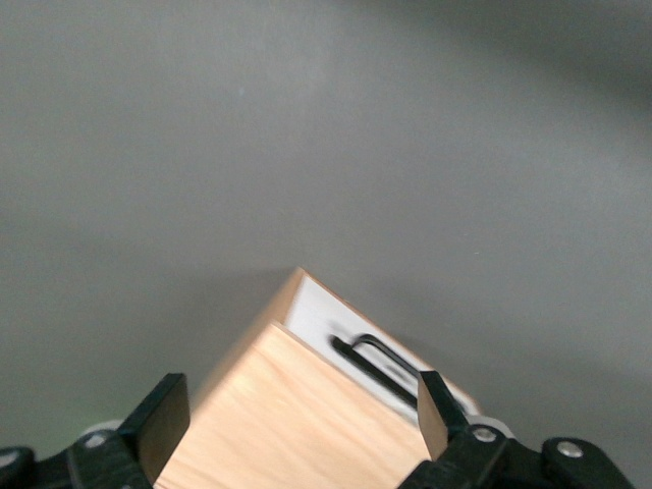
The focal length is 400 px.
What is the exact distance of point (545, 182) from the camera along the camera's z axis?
0.535 metres

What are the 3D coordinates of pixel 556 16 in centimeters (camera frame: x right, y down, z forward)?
(28.5, -29.0, 48.9)

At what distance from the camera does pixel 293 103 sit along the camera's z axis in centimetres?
53.0

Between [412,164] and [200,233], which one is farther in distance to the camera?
[200,233]

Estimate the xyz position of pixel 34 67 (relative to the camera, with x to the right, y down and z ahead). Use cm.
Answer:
(-40.4, -24.8, 53.6)

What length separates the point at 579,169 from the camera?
52.9cm

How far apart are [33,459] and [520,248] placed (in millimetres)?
576

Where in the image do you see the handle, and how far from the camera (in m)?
(379,358), 0.464 m

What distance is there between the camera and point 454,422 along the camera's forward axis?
115 mm

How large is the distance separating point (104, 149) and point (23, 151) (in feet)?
0.394

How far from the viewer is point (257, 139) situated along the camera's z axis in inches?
21.38

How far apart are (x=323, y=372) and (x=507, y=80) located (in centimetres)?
43.2

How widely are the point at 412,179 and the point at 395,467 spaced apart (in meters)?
0.352

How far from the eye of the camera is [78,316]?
2.029 ft

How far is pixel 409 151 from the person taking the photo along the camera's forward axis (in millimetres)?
536

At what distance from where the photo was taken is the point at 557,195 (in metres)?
0.538

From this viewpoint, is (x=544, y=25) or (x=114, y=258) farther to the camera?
(x=114, y=258)

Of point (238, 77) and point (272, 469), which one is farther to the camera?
point (238, 77)
